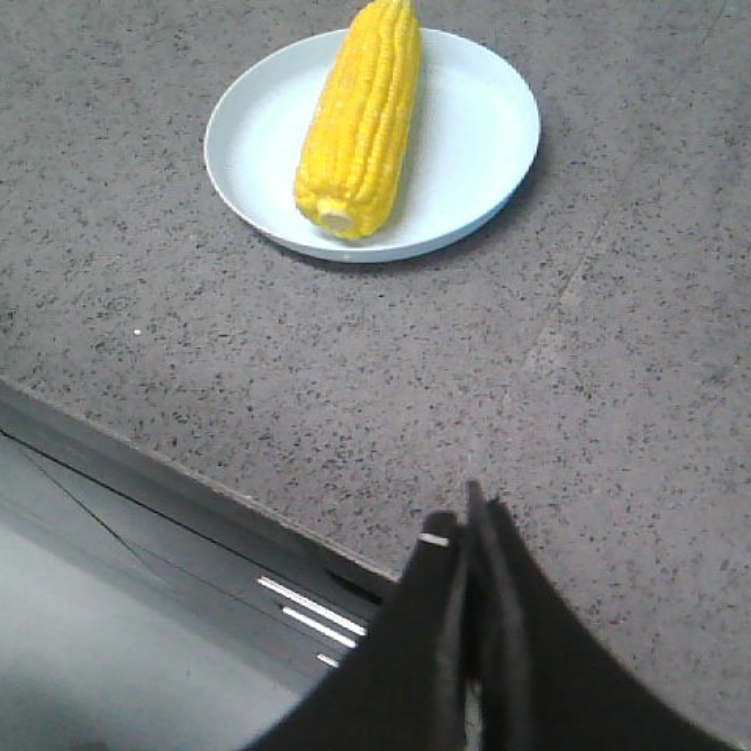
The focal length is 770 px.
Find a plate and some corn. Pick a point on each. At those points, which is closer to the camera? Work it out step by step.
Plate: pixel (477, 129), depth ~ 44.8 cm
Corn: pixel (359, 132), depth ~ 38.3 cm
Comparison: 38.3 < 44.8
Closer to the camera: corn
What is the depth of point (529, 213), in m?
0.41
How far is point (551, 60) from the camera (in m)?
0.49
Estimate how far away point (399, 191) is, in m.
0.42
